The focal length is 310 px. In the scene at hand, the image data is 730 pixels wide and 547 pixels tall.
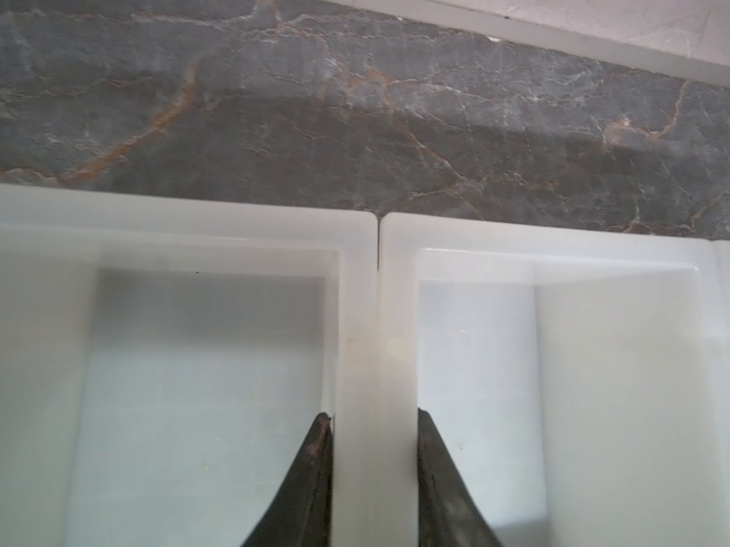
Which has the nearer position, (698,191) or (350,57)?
(350,57)

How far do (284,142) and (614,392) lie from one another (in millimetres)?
188

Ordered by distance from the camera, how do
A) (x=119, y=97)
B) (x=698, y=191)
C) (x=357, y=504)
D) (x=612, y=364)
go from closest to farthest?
(x=357, y=504) < (x=612, y=364) < (x=119, y=97) < (x=698, y=191)

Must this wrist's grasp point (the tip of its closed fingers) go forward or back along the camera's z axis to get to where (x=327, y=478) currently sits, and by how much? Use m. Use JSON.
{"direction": "back", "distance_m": 0.021}

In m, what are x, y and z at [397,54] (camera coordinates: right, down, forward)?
(0.020, -0.123, 0.178)

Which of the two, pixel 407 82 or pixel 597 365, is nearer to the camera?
pixel 597 365

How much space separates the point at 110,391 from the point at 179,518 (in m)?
0.057

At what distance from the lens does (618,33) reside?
22.3cm

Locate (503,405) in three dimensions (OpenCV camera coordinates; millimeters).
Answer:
(74, 65, 163)

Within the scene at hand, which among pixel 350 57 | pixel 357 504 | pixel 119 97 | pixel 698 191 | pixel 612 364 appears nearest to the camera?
pixel 357 504

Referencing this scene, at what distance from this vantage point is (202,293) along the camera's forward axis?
0.467ft

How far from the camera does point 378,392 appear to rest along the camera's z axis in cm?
7.9

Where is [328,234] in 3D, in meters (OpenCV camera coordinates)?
(-0.009, -0.010, 0.082)

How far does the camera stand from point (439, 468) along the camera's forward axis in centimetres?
7.0

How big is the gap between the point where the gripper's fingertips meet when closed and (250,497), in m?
0.081

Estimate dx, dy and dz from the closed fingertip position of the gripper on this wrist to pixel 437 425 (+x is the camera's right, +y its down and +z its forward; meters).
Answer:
(0.034, 0.024, 0.059)

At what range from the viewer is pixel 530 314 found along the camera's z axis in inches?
6.73

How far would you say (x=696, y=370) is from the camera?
0.102 meters

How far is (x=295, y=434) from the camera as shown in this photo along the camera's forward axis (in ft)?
0.476

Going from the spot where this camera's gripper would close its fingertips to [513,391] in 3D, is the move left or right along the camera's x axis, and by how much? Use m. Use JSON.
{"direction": "right", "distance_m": 0.078}

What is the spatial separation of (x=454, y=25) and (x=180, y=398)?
9.93 inches

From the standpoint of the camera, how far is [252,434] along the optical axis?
14.2cm

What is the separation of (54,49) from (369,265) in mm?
190

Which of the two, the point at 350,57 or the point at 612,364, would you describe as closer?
the point at 612,364

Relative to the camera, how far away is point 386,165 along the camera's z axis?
17.1 cm

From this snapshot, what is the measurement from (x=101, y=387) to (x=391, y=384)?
0.129 metres

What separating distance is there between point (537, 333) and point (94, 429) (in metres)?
0.212
